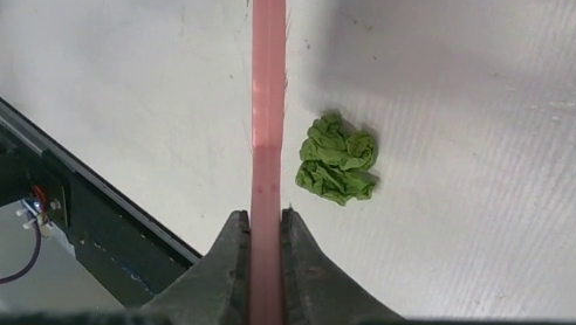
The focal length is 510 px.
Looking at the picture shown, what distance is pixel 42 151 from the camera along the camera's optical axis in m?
0.594

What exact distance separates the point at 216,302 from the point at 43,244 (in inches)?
28.42

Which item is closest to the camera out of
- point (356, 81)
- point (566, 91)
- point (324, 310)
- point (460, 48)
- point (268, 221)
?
point (324, 310)

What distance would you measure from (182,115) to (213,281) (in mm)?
323

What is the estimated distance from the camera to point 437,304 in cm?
29.7

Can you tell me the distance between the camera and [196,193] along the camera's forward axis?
420mm

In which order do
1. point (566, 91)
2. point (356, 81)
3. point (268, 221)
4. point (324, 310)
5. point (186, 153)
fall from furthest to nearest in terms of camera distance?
point (186, 153), point (356, 81), point (566, 91), point (268, 221), point (324, 310)

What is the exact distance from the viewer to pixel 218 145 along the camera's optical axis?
382mm

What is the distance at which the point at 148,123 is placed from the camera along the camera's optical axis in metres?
0.434

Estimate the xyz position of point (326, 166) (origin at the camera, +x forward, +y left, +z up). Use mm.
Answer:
(304, -22, -2)

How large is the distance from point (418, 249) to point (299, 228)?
189 millimetres

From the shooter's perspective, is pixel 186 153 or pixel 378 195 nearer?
pixel 378 195

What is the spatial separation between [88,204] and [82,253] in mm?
87

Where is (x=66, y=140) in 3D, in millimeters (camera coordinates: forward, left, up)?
(550, 246, 24)

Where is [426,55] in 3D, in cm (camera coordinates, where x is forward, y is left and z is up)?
(25.4, -6.9, 5.3)

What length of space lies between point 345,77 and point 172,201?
22.4cm

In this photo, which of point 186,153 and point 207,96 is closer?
point 207,96

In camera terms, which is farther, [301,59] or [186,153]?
[186,153]

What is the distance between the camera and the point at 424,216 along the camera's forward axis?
28.4 cm

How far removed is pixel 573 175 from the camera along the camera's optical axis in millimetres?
228

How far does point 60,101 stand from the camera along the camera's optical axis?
53.2 cm

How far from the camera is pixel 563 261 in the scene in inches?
9.53

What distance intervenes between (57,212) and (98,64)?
0.824 ft
